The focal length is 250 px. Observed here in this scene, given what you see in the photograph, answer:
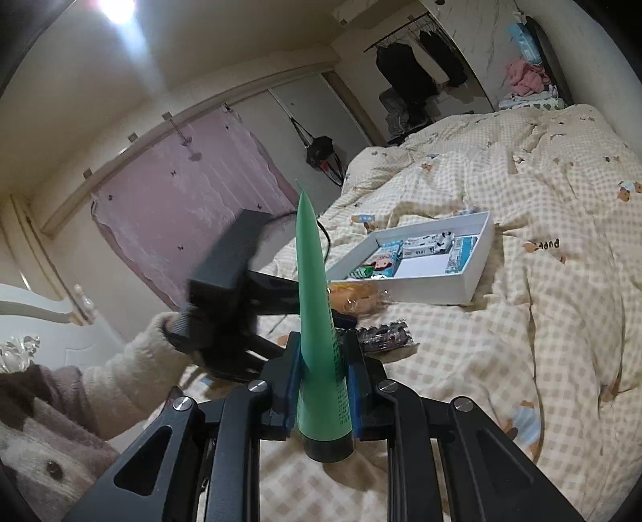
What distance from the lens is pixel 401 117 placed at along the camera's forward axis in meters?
2.004

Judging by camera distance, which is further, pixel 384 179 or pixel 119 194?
pixel 119 194

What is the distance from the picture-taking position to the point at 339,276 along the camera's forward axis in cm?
46.8

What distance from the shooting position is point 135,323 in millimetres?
1346

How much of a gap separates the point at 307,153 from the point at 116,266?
6.100ft

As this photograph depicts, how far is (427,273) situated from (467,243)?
80mm

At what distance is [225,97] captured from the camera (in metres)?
1.539

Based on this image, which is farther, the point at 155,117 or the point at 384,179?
the point at 155,117

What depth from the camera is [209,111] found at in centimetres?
154.0

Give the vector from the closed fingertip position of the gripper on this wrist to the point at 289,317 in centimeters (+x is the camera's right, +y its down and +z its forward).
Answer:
(-5.7, 3.4, 27.2)

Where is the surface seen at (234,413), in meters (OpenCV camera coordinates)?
(-0.027, 0.042, 0.064)

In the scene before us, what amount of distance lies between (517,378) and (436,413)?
15.1cm

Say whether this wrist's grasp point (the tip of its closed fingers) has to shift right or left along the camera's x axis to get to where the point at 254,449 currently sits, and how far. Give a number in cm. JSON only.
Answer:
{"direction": "left", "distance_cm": 2.1}

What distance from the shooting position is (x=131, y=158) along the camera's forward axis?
4.056ft

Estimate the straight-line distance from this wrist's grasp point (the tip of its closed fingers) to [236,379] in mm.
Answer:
106

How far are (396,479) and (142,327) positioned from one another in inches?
74.05

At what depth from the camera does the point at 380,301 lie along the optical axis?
0.995 ft

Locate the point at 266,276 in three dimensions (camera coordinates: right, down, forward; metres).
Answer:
(-0.064, 0.002, 0.271)

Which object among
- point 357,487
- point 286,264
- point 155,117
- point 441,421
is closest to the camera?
point 441,421

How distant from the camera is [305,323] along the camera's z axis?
106 millimetres

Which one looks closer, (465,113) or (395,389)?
(395,389)

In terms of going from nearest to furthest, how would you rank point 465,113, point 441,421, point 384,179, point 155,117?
1. point 441,421
2. point 384,179
3. point 155,117
4. point 465,113

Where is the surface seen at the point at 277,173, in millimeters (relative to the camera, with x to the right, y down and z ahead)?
(-384, -846, 1928)

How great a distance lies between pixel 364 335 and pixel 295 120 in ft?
7.825

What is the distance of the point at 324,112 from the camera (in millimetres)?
2234

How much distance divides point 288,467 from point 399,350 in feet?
0.480

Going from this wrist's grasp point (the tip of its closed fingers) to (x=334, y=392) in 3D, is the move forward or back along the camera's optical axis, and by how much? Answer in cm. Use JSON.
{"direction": "back", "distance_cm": 3.0}
